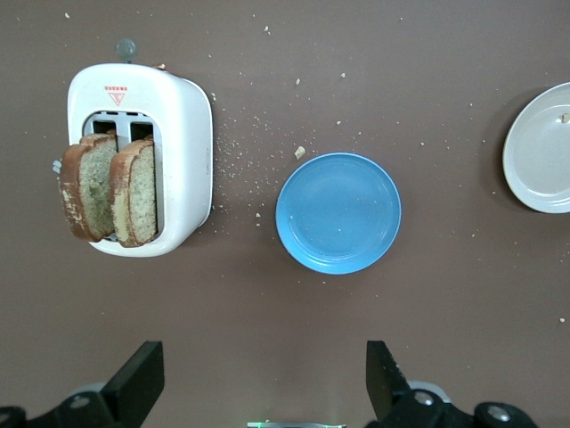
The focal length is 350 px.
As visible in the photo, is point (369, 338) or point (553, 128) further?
point (369, 338)

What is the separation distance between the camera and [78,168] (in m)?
0.322

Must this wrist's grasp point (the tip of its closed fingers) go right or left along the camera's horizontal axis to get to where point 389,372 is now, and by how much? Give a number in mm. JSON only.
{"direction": "right", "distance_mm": 46}

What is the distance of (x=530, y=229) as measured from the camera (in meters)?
0.575

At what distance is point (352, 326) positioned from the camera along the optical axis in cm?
62.0

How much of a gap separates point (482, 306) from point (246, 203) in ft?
1.490

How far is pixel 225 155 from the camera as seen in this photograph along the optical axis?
1.783 ft

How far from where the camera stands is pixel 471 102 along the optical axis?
0.524m

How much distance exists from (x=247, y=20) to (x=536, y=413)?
0.877 meters

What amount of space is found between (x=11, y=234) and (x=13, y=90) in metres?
0.234

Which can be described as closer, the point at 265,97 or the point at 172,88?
the point at 172,88

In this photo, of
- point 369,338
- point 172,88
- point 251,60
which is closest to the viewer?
point 172,88

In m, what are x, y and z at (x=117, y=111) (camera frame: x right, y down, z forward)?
(-0.187, -0.117, 0.375)

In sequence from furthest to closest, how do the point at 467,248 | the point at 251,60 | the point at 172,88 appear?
the point at 467,248, the point at 251,60, the point at 172,88

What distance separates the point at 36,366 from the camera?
2.100 ft

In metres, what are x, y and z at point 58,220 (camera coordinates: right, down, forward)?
(-0.382, 0.004, 0.569)

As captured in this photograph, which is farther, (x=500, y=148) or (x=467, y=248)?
(x=467, y=248)

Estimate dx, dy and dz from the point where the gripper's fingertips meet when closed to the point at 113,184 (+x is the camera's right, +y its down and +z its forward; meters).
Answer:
(-0.152, -0.094, 0.156)

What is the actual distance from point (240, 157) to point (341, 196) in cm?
17.1

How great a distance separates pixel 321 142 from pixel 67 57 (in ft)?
1.311

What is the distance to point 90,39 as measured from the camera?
501 millimetres

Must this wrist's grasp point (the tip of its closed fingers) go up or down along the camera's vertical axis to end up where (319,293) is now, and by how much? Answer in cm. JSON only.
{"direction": "down", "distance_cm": 7.0}

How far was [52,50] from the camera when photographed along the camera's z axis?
0.504 metres

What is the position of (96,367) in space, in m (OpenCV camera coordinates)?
(-0.358, 0.280, 0.641)

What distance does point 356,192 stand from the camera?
1.807 ft

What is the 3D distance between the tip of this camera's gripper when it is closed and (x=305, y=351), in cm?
50.5

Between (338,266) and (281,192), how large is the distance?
15.6 centimetres
